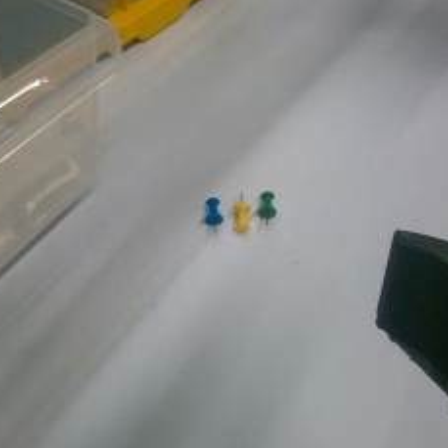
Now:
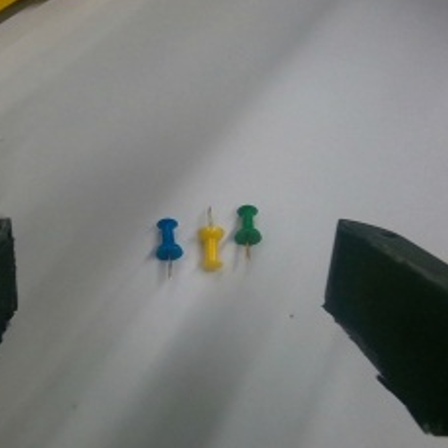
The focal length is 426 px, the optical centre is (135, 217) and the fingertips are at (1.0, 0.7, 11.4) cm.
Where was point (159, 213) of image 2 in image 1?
[207, 194]
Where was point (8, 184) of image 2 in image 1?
[108, 171]
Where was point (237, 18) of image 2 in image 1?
[268, 61]
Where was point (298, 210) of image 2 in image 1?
[305, 196]
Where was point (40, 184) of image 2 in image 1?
[128, 172]
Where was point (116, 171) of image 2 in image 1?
[178, 165]
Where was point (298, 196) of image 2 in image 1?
[305, 187]
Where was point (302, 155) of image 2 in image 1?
[310, 159]
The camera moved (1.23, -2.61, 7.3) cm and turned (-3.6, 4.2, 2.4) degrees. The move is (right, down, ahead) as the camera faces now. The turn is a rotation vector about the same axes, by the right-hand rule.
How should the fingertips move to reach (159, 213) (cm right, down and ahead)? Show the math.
In image 1: (207, 194)
Lens distortion: small
Corrected for the turn = (207, 194) rotated by (3.6, -4.2, -2.4) degrees = (174, 165)
Disparity in y = 165 - 213 = -48 px
Pixels from centre = 165 - 217 = -52 px
Depth = (focal length · move down - pixels from centre · move ahead) / disparity = (426 · (-2.61) - (-52) · 7.3) / (-48) = (-1111.86 - (-379.6)) / (-48) = -732.26 / (-48) = 15.3 cm
Right of the camera = (x - centre x) · depth / focal length = (159 - 135) · 15.3 / 426 = 0.9 cm
Down from the camera = (y - centre y) · depth / focal length = (213 - 217) · 15.3 / 426 = -0.1 cm
From the fingertips = (right, down, depth) - fingertips = (0.9, -0.1, 15.3) - (1.0, 0.7, 11.4) = (-0.1, -0.8, 3.9) cm
Would closing now pinch that exact spot? no
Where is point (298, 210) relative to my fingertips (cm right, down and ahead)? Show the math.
In image 1: (305, 196)
Lens distortion: small
Corrected for the turn = (305, 196) rotated by (3.6, -4.2, -2.4) degrees = (269, 164)
Disparity in y = 164 - 210 = -46 px
Pixels from centre = 164 - 217 = -53 px
Depth = (focal length · move down - pixels from centre · move ahead) / disparity = (426 · (-2.61) - (-53) · 7.3) / (-46) = (-1111.86 - (-386.9)) / (-46) = -724.96 / (-46) = 15.8 cm
Right of the camera = (x - centre x) · depth / focal length = (298 - 135) · 15.8 / 426 = 6.0 cm
Down from the camera = (y - centre y) · depth / focal length = (210 - 217) · 15.8 / 426 = -0.3 cm
From the fingertips = (right, down, depth) - fingertips = (6.0, -0.3, 15.8) - (1.0, 0.7, 11.4) = (5.0, -1.0, 4.4) cm
Would closing now pinch that exact spot? no
